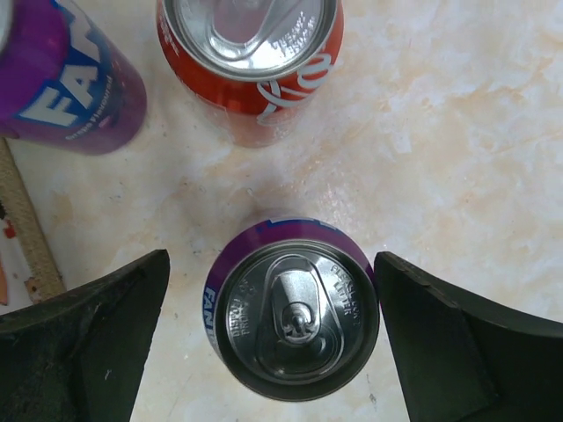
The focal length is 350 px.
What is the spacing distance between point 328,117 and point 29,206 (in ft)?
0.642

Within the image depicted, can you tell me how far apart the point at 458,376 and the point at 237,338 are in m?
0.064

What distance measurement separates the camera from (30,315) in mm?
83

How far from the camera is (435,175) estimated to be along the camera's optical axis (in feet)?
0.753

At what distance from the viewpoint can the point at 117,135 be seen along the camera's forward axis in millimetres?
189

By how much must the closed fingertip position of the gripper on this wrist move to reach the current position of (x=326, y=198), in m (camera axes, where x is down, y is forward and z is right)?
(-0.030, 0.076, 0.033)

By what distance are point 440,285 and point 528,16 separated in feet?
0.754

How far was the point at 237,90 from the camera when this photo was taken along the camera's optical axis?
112 mm

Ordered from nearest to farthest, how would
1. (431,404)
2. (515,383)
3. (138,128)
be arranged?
(515,383)
(431,404)
(138,128)

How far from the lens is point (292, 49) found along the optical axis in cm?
10.9

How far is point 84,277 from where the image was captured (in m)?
0.217

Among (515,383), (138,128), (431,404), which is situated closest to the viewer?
(515,383)

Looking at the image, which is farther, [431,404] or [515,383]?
[431,404]

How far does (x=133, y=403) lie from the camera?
0.115 m

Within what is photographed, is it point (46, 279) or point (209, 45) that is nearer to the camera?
point (209, 45)

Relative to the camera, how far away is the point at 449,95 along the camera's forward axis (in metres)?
0.227

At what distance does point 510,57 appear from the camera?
229mm

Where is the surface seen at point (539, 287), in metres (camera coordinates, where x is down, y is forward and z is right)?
(0.052, 0.238, 0.181)

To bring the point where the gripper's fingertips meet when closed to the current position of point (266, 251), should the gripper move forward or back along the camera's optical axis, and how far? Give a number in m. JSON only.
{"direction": "back", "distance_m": 0.038}

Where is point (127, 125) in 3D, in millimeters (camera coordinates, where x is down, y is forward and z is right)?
(-50, 192, -86)

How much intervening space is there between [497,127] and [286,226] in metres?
0.193

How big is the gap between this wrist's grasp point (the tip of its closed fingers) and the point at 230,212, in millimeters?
81

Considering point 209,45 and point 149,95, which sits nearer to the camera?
point 209,45

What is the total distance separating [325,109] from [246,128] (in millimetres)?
89

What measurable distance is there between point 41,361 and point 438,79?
0.249 meters

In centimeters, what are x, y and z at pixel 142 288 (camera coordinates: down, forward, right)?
(2.7, 12.3, -5.0)

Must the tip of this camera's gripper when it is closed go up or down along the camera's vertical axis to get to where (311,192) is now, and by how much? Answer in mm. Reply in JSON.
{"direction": "up", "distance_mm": 34}
